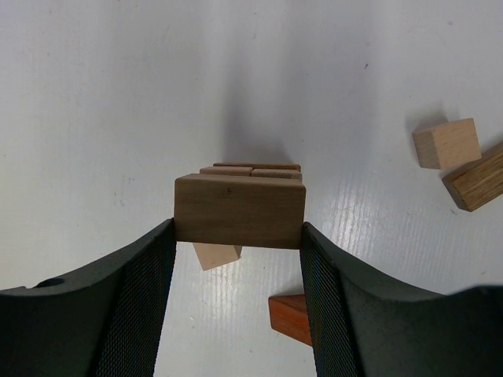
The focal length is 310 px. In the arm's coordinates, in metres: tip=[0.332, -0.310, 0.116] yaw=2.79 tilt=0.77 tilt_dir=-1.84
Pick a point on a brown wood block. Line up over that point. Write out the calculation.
Brown wood block: at (222, 210)
Where the gripper would land: (238, 226)
Offset right in the image ~ -0.006 m
Offset up in the image ~ 0.010 m
Image right, in the arm's axes = (cos(yaw), sin(yaw)) = (cos(2.79), sin(2.79)) = (-0.939, 0.344)
Image up, in the arm's axes = (-sin(yaw), cos(yaw)) = (-0.344, -0.939)
Move = offset right * image right + offset up * image up = -0.006 * (-0.939, 0.344) + 0.010 * (-0.344, -0.939) = (0.002, -0.011) m
New position = tip + move = (0.332, -0.310) + (0.002, -0.011) = (0.334, -0.321) m
Distance to move = sqrt(0.002**2 + (-0.011)**2) = 0.011 m
Lined up already (within 0.02 m)? 0.011 < 0.02, so yes
